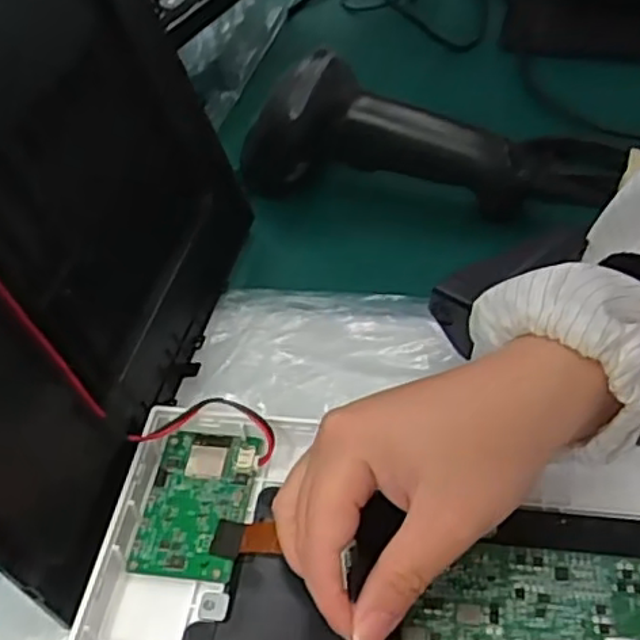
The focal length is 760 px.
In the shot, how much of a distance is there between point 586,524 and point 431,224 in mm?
217

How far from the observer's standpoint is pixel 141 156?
0.343 meters

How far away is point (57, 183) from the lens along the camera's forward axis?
291 millimetres

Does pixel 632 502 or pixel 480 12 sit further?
pixel 480 12

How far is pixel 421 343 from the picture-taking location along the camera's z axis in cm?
35.6

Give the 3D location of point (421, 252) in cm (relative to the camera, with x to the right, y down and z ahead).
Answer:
(6.0, -4.0, 45.3)

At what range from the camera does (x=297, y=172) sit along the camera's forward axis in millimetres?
457

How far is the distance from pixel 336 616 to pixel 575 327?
0.400ft

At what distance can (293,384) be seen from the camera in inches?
13.50

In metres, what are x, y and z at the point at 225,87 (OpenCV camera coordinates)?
(-0.066, -0.163, 0.540)

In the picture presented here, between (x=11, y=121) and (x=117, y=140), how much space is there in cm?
6.4

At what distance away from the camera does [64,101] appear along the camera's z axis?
0.294 m

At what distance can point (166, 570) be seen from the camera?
11.07 inches

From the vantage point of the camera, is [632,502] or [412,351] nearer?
[632,502]

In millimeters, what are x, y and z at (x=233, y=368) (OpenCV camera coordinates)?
(-40, 22, 353)

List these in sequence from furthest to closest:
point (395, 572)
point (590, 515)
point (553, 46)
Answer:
1. point (553, 46)
2. point (590, 515)
3. point (395, 572)

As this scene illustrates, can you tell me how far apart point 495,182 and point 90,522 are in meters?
0.285

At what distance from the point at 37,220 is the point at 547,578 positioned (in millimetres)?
223

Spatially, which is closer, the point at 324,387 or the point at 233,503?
the point at 233,503

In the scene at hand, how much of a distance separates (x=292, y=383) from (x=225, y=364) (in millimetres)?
35

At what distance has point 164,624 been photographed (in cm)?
26.9

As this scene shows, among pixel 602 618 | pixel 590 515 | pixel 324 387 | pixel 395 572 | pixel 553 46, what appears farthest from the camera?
pixel 553 46

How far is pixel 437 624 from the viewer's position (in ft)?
0.840
